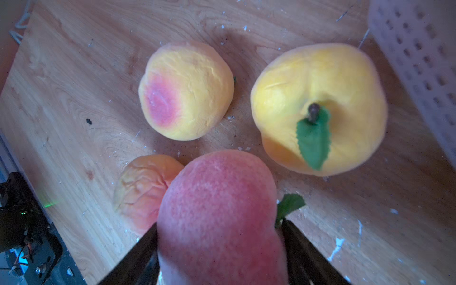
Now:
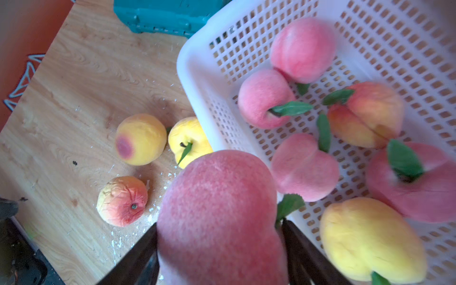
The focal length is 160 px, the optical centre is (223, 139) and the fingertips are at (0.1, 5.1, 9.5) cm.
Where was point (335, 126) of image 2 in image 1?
out of view
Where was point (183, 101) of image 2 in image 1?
[262, 31]
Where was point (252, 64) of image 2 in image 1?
out of view
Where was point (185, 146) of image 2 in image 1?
[304, 110]
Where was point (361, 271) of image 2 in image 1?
out of view
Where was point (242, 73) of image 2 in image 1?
out of view
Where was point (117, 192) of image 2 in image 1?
[146, 185]
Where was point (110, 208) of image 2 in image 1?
[133, 214]
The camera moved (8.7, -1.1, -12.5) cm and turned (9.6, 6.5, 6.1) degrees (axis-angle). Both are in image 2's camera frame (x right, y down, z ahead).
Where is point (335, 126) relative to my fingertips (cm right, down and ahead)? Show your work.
Same point in image 1: out of view, so can't triangulate
Estimated depth ≈ 19.3 cm
Right of the camera = (x - centre x) · depth / focal length = (335 - 223) · 19.3 / 160 = 13.5 cm
Down from the camera = (y - centre y) · depth / focal length = (126 - 139) · 19.3 / 160 = -1.6 cm
Offset = (right, down, depth) - fingertips = (13.5, -1.6, 19.3) - (0.1, 5.1, 9.5) = (13.4, -6.7, 9.8) cm
Between the fingers? no
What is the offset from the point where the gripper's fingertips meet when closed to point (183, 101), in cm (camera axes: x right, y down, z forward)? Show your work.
Same point in image 1: (262, 31)
Lens distortion: small
Corrected for the turn = (262, 31) rotated by (-9.6, -6.5, -6.1) degrees = (232, 66)
Shift in x = 232 - 183 = 49 px
Pixels from centre = 232 - 223 = 9 px
Depth = (focal length · move right - pixels from centre · move ahead) / shift = (160 · 8.7 - 9 · (-12.5)) / 49 = (1392 - (-112.5)) / 49 = 1504.5 / 49 = 30.7 cm
Right of the camera ≈ -7.5 cm
Down from the camera ≈ -6.7 cm
Offset = (right, down, depth) - fingertips = (-7.5, -6.7, 30.7) - (0.1, 5.1, 9.5) = (-7.6, -11.8, 21.2) cm
Between the fingers? no
